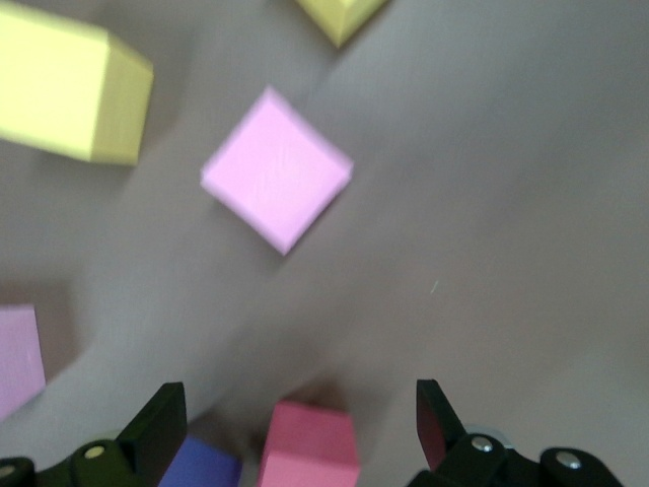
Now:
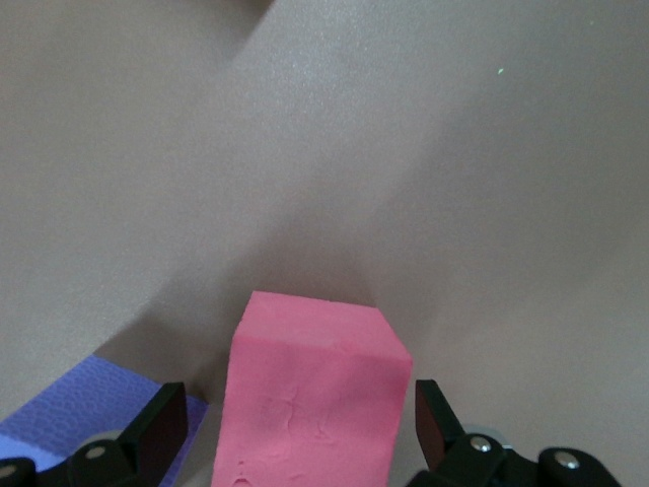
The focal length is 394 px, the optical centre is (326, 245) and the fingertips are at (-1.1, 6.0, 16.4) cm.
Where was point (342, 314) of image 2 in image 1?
[326, 425]
